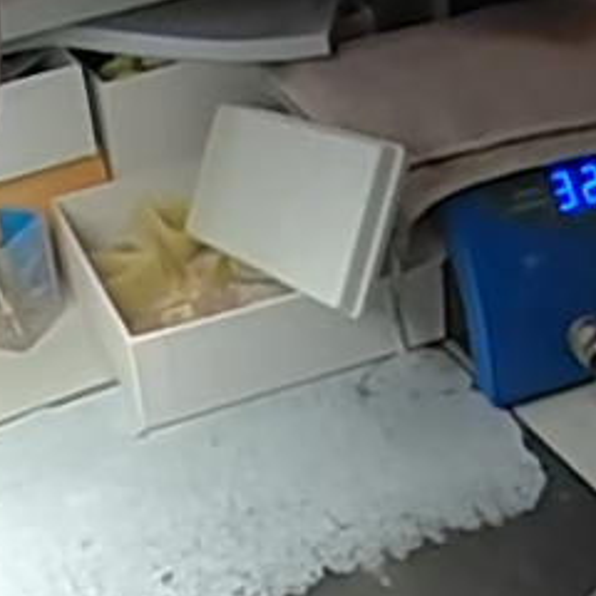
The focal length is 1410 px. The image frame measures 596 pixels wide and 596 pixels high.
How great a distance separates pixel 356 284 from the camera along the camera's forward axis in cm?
47.9

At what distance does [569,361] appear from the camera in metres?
0.510

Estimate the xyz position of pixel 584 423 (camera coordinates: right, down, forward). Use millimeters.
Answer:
(104, 45, 515)

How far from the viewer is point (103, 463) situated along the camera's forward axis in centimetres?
51.0

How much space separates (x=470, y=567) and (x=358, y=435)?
0.248 ft

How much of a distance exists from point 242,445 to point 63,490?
0.213ft

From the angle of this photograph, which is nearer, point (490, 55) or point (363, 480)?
point (363, 480)

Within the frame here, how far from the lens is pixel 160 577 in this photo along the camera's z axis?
0.462 m

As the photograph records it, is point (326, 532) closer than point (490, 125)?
Yes

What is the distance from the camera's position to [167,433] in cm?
52.4

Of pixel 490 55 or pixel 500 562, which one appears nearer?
pixel 500 562

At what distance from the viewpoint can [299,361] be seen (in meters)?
0.526

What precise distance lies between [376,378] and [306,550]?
0.095 m

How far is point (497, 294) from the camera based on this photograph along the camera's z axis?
50.6 centimetres

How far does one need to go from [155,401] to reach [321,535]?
0.087 metres

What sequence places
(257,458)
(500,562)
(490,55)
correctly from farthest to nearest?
(490,55), (257,458), (500,562)

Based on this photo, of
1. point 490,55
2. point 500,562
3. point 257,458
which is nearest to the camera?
point 500,562

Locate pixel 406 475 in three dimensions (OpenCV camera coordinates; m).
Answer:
(0.037, 0.061, 0.493)

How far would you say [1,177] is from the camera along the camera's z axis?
0.591 metres

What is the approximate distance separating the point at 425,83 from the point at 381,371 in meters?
0.115

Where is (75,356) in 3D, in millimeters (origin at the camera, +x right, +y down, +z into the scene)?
(-90, 23, 572)

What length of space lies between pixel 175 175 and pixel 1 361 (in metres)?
0.110

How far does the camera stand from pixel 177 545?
1.551 feet
